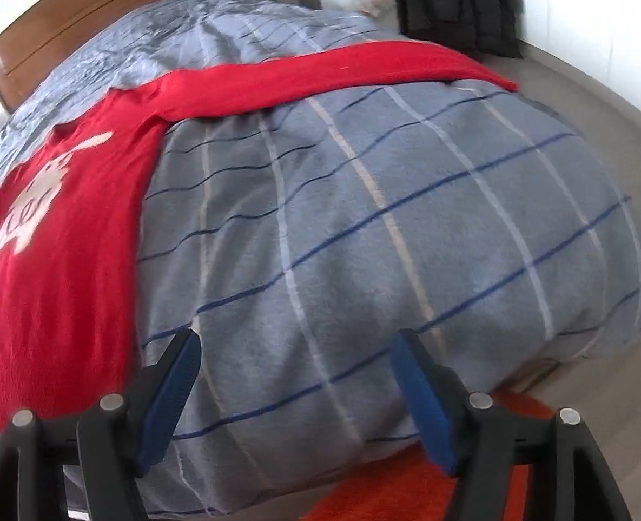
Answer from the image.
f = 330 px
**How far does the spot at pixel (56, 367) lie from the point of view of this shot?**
About 5.5 inches.

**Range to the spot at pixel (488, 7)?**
About 45.1 inches.

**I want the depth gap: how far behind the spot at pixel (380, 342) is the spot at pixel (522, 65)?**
About 44.8 inches.

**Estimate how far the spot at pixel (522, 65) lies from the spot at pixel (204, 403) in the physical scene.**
About 75.0 inches.

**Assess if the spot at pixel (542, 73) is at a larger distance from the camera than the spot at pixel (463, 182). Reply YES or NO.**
YES.

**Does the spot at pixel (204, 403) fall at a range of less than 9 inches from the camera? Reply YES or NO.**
YES.

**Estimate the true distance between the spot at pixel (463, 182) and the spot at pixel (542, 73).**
About 69.1 inches.

